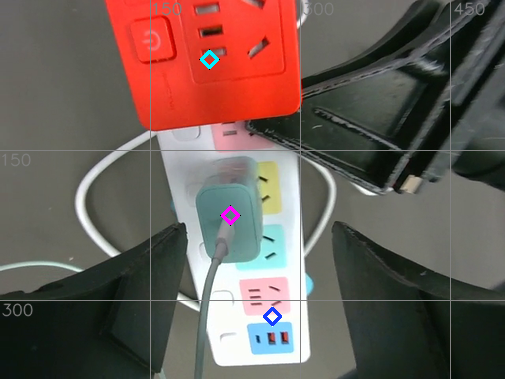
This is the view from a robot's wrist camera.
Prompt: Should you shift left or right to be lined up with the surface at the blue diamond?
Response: With the gripper as reference, the surface at the blue diamond sits to the right.

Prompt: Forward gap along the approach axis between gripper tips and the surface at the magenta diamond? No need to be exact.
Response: The surface at the magenta diamond lies ahead of the gripper tips, along the gripper axis, by 6 mm.

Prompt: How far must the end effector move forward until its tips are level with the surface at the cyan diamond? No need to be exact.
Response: The along-axis distance from the fingertips to the surface at the cyan diamond works out to 14 mm.

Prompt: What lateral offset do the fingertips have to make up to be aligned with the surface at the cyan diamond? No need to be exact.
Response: The left/right gap between the gripper fingers and the surface at the cyan diamond measures 16 mm to the left.

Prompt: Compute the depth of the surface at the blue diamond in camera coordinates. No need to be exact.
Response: The surface at the blue diamond sits 226 mm from the camera.

